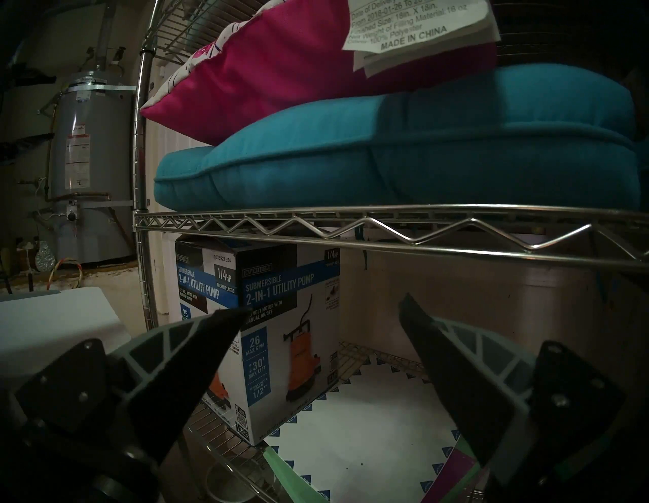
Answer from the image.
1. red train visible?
No.
